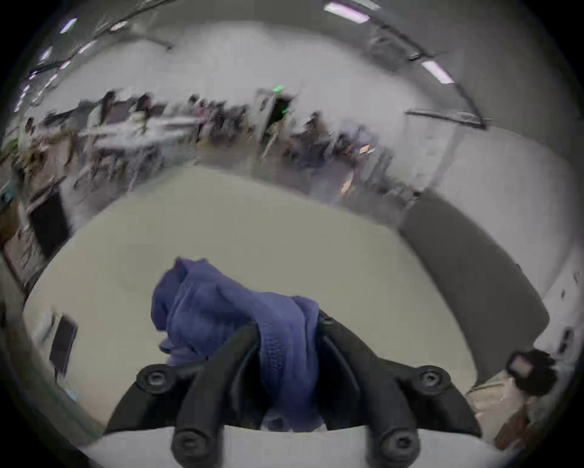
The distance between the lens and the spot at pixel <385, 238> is 1.2 m.
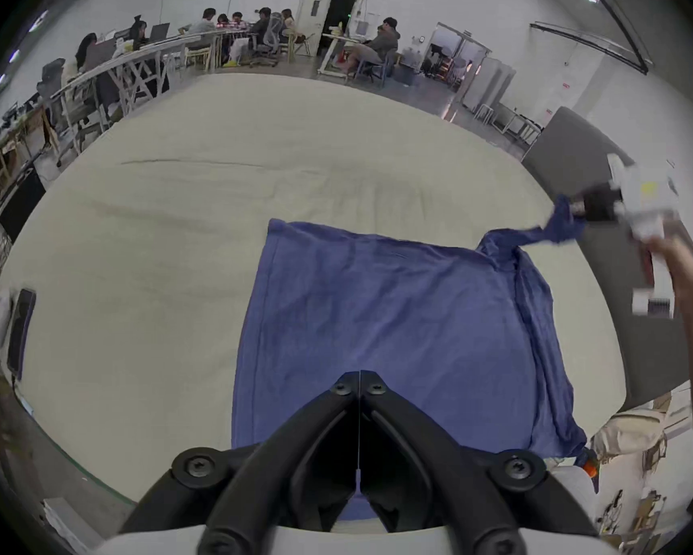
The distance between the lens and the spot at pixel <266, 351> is 0.2 m.
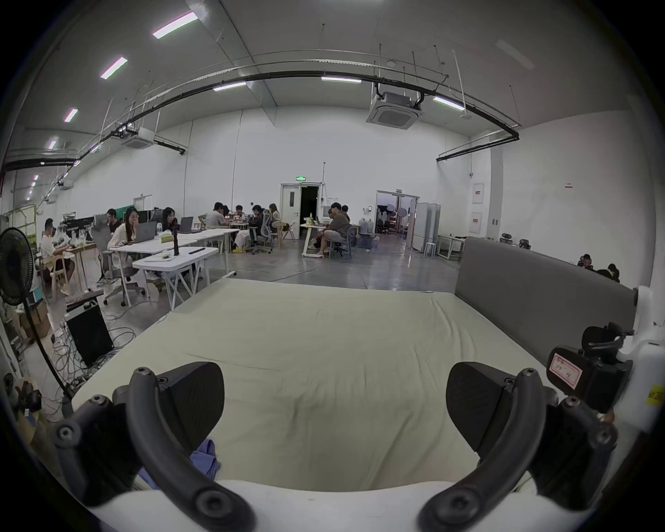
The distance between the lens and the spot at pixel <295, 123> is 6.0 m.
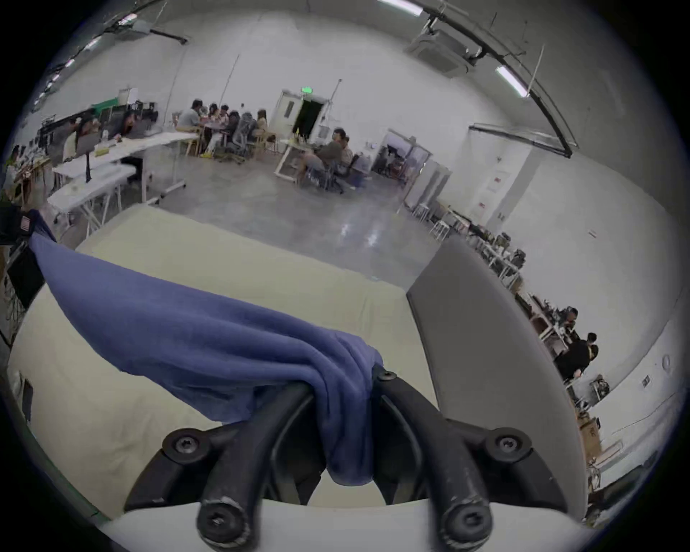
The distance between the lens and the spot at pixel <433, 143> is 5.3 m.
